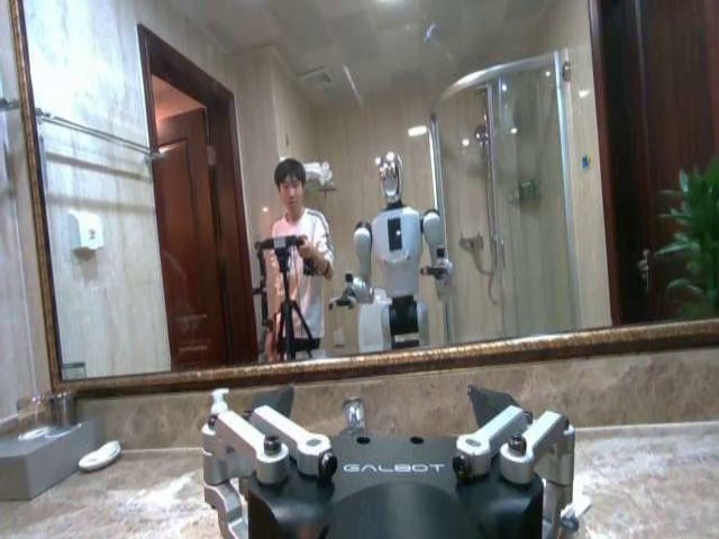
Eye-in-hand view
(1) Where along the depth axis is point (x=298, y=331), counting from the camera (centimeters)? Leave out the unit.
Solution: 208
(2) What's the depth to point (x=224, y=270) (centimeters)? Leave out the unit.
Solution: 239
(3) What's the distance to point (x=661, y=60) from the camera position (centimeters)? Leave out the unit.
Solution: 139
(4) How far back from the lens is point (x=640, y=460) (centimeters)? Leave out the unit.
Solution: 66
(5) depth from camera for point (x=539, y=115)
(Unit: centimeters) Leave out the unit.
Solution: 245
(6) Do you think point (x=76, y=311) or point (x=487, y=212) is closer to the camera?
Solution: point (x=76, y=311)
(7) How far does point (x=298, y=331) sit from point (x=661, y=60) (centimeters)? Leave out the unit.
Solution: 189
